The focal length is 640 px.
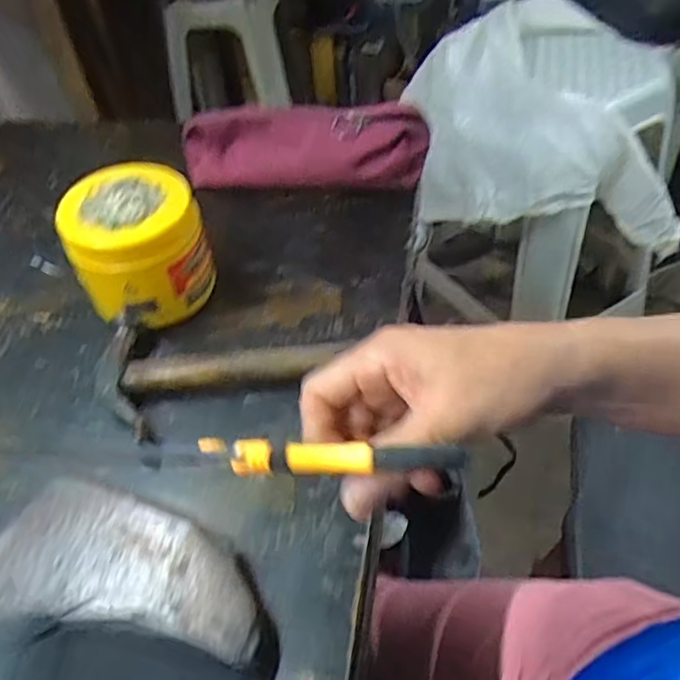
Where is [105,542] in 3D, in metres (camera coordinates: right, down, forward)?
(-0.130, 0.112, 0.353)

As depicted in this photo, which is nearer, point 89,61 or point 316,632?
point 316,632

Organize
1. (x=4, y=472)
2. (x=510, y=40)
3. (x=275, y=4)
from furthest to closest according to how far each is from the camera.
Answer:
(x=275, y=4)
(x=510, y=40)
(x=4, y=472)

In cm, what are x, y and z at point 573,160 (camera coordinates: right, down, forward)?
(34.5, -26.6, 94.0)

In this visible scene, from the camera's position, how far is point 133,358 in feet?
1.464

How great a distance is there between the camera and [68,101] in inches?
54.84

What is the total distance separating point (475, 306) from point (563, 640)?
946 mm

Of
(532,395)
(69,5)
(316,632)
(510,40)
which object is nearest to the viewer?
(532,395)

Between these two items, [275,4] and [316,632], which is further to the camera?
[275,4]

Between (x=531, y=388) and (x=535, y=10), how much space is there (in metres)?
1.053

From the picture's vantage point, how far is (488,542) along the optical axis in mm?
1086

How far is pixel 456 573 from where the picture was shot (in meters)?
0.903

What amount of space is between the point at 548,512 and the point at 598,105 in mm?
647

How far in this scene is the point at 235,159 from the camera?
0.594m

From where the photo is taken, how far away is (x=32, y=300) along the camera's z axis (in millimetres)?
535

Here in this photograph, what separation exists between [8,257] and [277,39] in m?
1.454

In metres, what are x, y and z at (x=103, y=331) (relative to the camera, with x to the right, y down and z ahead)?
(-0.179, -0.006, 0.481)

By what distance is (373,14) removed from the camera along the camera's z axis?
2.281 meters

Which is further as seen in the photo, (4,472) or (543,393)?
(4,472)

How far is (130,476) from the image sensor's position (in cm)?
40.5

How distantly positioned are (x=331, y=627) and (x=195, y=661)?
215 millimetres

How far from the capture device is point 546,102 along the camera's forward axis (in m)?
0.949

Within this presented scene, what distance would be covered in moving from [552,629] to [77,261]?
414 mm
